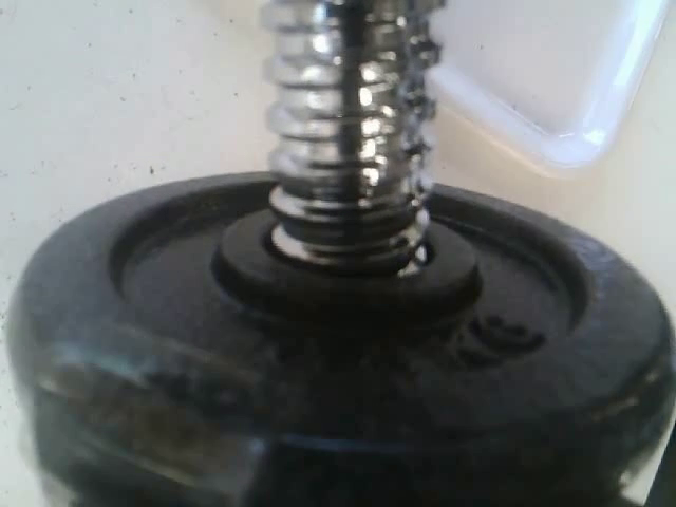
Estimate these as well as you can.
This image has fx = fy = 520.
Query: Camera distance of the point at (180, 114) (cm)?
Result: 16.0 centimeters
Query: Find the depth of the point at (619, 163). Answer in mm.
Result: 242 millimeters
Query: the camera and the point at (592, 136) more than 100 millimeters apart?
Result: yep
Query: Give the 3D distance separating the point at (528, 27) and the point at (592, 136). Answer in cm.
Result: 5.6 centimeters
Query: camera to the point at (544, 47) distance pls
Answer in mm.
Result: 219 millimeters
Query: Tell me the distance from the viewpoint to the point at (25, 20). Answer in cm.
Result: 14.1 centimeters
